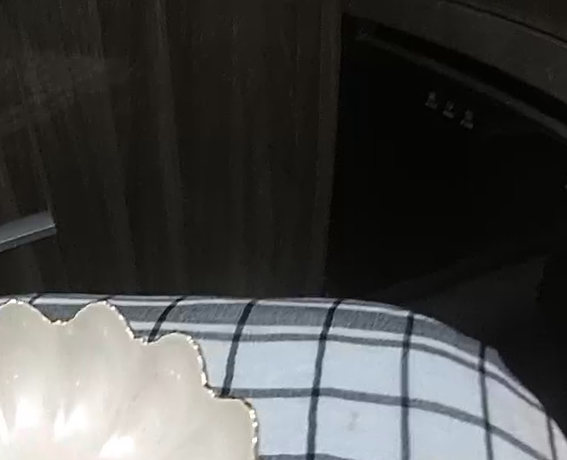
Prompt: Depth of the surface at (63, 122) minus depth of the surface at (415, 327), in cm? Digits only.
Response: 18.5

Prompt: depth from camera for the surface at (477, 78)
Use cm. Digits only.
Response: 49.9

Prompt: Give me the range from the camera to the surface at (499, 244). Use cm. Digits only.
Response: 53.3

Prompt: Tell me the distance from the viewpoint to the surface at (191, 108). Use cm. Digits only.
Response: 66.8

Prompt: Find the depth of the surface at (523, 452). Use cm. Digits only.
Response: 30.6

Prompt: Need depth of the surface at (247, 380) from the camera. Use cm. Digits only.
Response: 35.2

